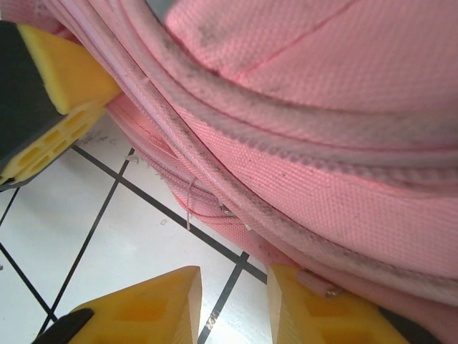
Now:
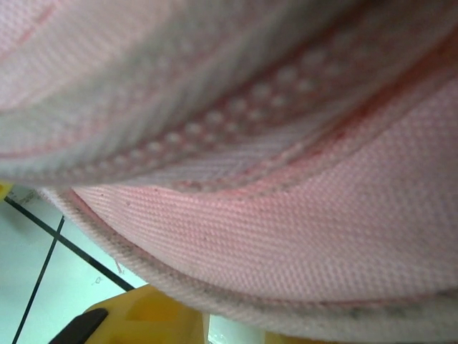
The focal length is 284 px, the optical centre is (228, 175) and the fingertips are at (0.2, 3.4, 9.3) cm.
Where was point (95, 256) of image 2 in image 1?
[164, 202]
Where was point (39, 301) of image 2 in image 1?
[99, 235]
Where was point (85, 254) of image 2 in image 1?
[152, 199]
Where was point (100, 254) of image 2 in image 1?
[172, 202]
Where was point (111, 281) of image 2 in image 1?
[178, 224]
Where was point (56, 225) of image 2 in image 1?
[119, 168]
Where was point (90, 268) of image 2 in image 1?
[155, 211]
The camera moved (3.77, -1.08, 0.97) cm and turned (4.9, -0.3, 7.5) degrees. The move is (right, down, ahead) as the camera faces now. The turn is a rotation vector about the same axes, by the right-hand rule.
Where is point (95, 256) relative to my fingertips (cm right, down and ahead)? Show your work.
In image 1: (164, 202)
Lens distortion: small
Without the rotation = (164, 202) rotated by (-4.9, 0.3, -7.5) degrees = (170, 235)
Shift in x = 170 - 95 = 75 px
Pixels from centre = 170 - 228 = -58 px
Depth = (focal length * move right - pixels from centre * move ahead) / shift = (284 * 3.77 - (-58) * 0.97) / 75 = (1070.68 - (-56.26)) / 75 = 1126.94 / 75 = 15.0 cm
Right of the camera ~ -7.2 cm
Down from the camera ~ 4.4 cm
From the fingertips = (right, down, depth) - fingertips = (-7.2, 4.4, 15.0) - (0.2, 3.4, 9.3) = (-7.4, 1.0, 5.7) cm
Between the fingers? no
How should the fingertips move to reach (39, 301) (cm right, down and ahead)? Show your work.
In image 1: (99, 235)
Lens distortion: small
Without the rotation = (99, 235) rotated by (-4.9, 0.3, -7.5) degrees = (108, 277)
Shift in x = 108 - 39 = 69 px
Pixels from centre = 108 - 228 = -120 px
Depth = (focal length * move right - pixels from centre * move ahead) / shift = (284 * 3.77 - (-120) * 0.97) / 69 = (1070.68 - (-116.4)) / 69 = 1187.08 / 69 = 17.2 cm
Right of the camera ~ -11.6 cm
Down from the camera ~ 7.8 cm
From the fingertips = (right, down, depth) - fingertips = (-11.6, 7.8, 17.2) - (0.2, 3.4, 9.3) = (-11.8, 4.4, 7.9) cm
Between the fingers? no
